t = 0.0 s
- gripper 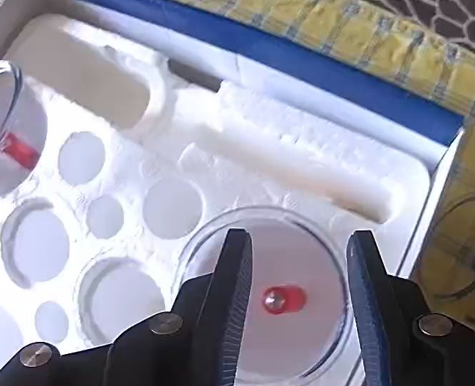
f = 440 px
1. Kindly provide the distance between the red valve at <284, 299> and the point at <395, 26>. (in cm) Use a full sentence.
The distance of the red valve at <284, 299> from the point at <395, 26> is about 21.6 cm.
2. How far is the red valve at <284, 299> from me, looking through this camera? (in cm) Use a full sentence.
From where the picture was taken, the red valve at <284, 299> is about 17.9 cm away.
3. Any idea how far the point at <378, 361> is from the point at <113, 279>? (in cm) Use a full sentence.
The estimated distance from the point at <113, 279> to the point at <378, 361> is 14.0 cm.
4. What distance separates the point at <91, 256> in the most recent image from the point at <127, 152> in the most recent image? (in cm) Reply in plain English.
Straight-line distance, the point at <91, 256> in the most recent image to the point at <127, 152> in the most recent image: 5.3 cm.
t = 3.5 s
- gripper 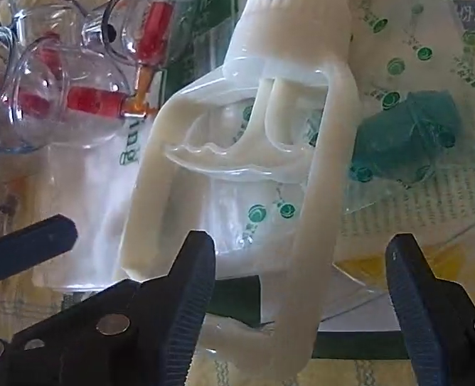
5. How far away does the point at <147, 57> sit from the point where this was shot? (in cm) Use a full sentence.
Relative to the camera, the point at <147, 57> sits at a depth of 20.0 cm.
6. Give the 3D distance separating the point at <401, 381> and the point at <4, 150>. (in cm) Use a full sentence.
Measured in 3D, the distance from the point at <401, 381> to the point at <4, 150> is 22.5 cm.
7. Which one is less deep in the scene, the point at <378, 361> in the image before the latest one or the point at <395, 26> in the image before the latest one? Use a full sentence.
Of the point at <378, 361> in the image before the latest one and the point at <395, 26> in the image before the latest one, the one in front from the camera's view is the point at <378, 361> in the image before the latest one.
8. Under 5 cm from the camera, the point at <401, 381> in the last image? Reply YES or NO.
NO
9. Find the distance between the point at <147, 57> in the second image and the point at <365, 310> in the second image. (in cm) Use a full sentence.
The 3D distance between the point at <147, 57> in the second image and the point at <365, 310> in the second image comes to 14.8 cm.
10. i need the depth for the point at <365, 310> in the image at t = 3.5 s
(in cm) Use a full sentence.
From where the picture was taken, the point at <365, 310> in the image at t = 3.5 s is about 14.2 cm away.
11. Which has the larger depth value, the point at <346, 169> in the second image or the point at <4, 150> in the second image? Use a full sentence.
Looking at the point at <346, 169> in the second image and the point at <4, 150> in the second image, the one further back is the point at <4, 150> in the second image.
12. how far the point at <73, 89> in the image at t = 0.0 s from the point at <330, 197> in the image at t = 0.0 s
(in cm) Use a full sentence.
The direct distance between the point at <73, 89> in the image at t = 0.0 s and the point at <330, 197> in the image at t = 0.0 s works out to 14.7 cm.
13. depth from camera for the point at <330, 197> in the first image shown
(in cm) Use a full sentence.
Relative to the camera, the point at <330, 197> in the first image shown sits at a depth of 18.8 cm.
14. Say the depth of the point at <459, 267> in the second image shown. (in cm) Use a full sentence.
Along the camera's viewing axis, the point at <459, 267> in the second image shown is 12.6 cm out.
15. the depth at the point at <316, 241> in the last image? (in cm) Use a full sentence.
The distance between the lens and the point at <316, 241> in the last image is 12.0 cm.
